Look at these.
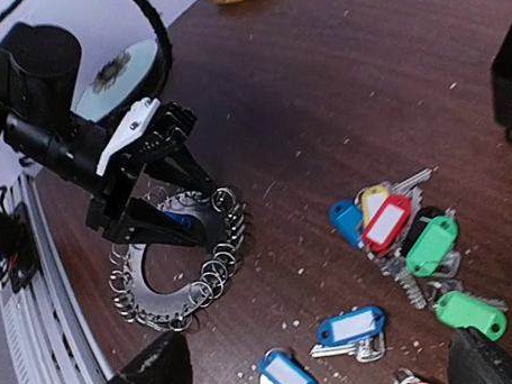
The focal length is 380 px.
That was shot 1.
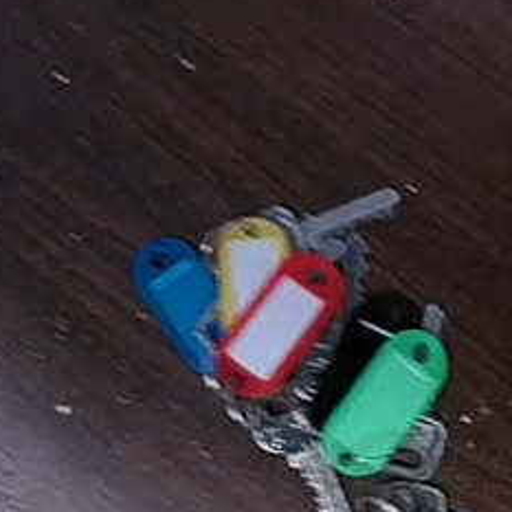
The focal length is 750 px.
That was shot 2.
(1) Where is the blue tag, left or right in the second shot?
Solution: left
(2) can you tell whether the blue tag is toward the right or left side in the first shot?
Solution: right
